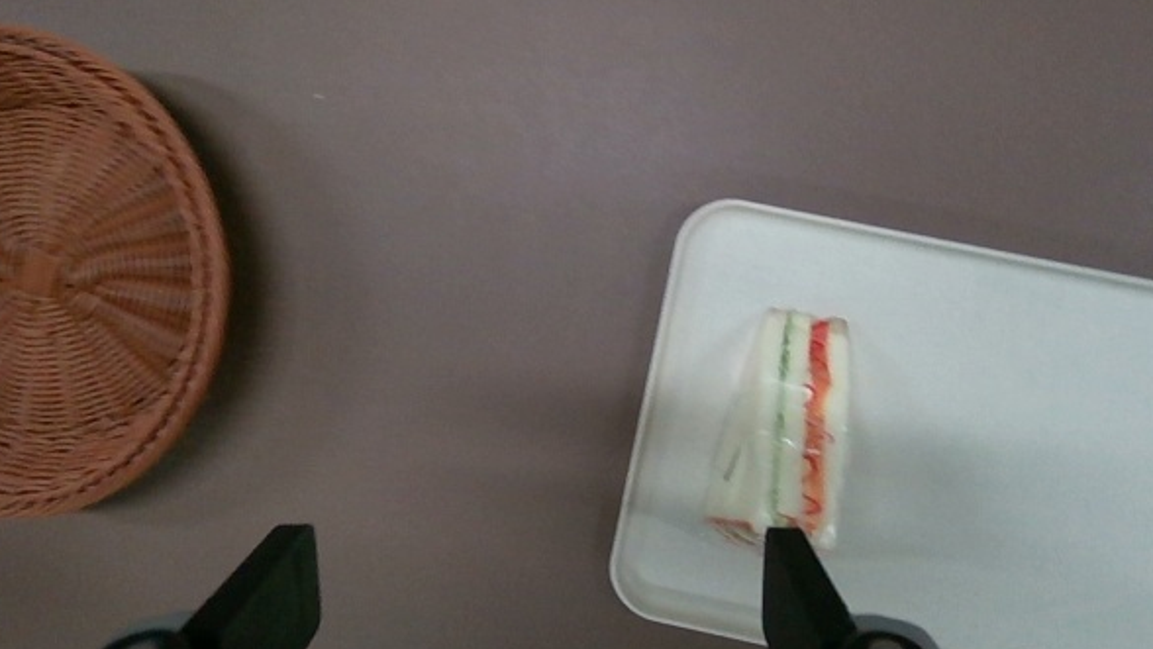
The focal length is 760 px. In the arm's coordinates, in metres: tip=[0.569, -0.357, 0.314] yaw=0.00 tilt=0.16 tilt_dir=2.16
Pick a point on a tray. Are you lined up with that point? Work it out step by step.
Tray: at (1030, 400)
Where the gripper would land: (626, 360)
Gap right in the image ≈ 0.242 m
Gap up in the image ≈ -0.024 m
Image right, in the arm's axes = (cos(yaw), sin(yaw)) = (cos(0.00), sin(0.00)) = (1.000, 0.000)
Image up, in the arm's axes = (-sin(yaw), cos(yaw)) = (0.000, 1.000)
Move = gap right · image right + gap up · image up = 0.242 · (1.000, 0.000) + (-0.024) · (0.000, 1.000) = (0.242, -0.024) m
Goal = tip + move = (0.569, -0.357) + (0.242, -0.024) = (0.811, -0.381) m
Length of the move = √(0.242² + (-0.024)²) = 0.243 m
Lined up (within 0.02 m)? 0.243 ≥ 0.02, so no
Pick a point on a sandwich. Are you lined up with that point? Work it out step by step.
Sandwich: at (785, 430)
Where the gripper would land: (626, 360)
Gap right in the image ≈ 0.087 m
Gap up in the image ≈ -0.029 m
Image right, in the arm's axes = (cos(yaw), sin(yaw)) = (cos(0.00), sin(0.00)) = (1.000, 0.000)
Image up, in the arm's axes = (-sin(yaw), cos(yaw)) = (0.000, 1.000)
Move = gap right · image right + gap up · image up = 0.087 · (1.000, 0.000) + (-0.029) · (0.000, 1.000) = (0.087, -0.029) m
Goal = tip + move = (0.569, -0.357) + (0.087, -0.029) = (0.656, -0.386) m
Length of the move = √(0.087² + (-0.029)²) = 0.092 m
Lined up (within 0.02 m)? 0.092 ≥ 0.02, so no
